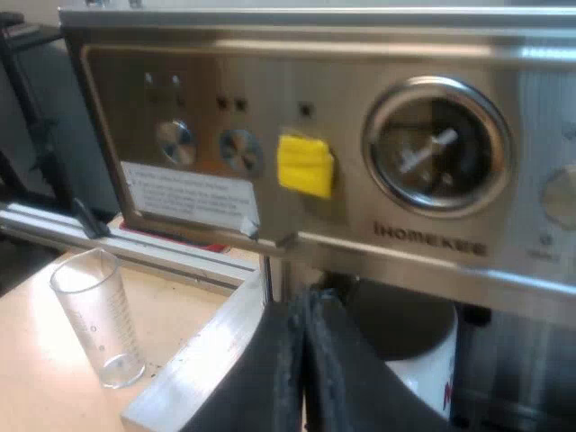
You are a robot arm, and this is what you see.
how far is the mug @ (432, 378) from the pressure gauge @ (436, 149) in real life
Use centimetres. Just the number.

15.4

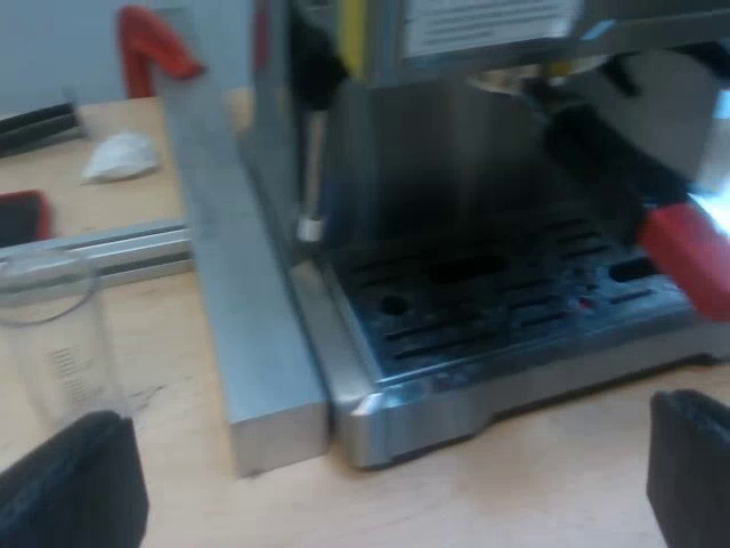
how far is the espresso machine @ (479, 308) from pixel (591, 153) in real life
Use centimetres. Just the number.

14.6

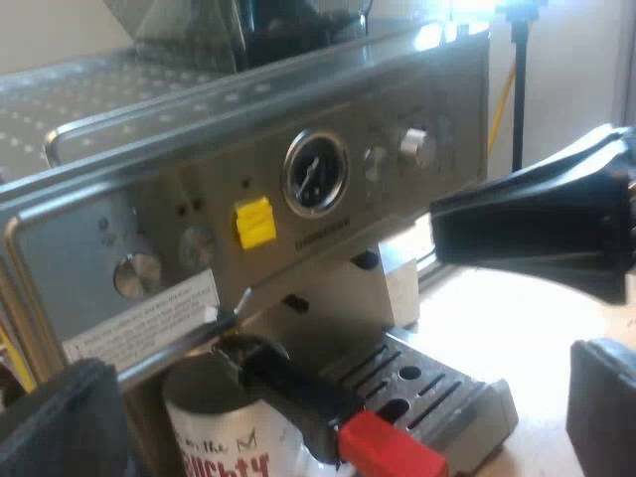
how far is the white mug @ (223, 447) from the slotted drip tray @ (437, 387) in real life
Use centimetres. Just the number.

19.5

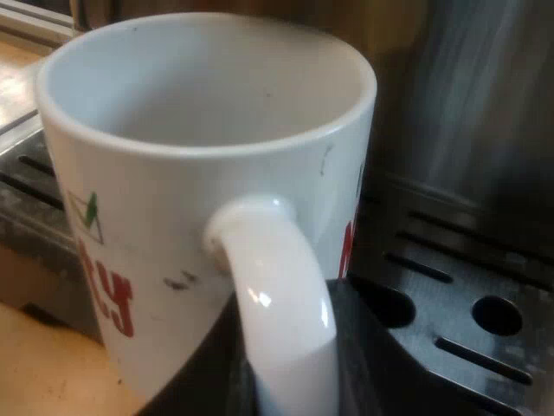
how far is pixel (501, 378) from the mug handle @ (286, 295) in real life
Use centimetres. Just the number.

12.9

